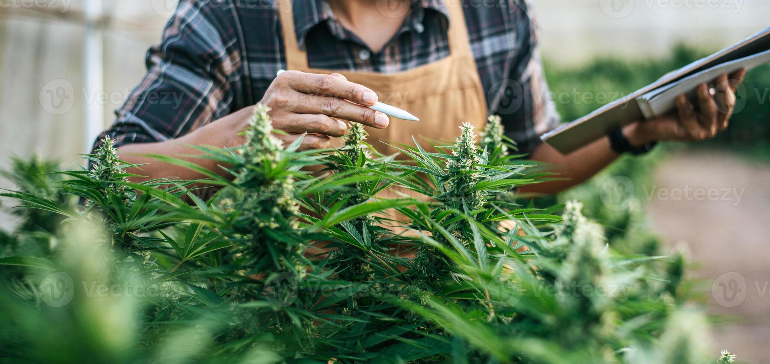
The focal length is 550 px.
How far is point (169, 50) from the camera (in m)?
0.89
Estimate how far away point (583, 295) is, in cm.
31.2
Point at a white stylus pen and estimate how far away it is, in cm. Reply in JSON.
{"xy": [385, 109], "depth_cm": 60.7}
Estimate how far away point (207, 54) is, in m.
0.90
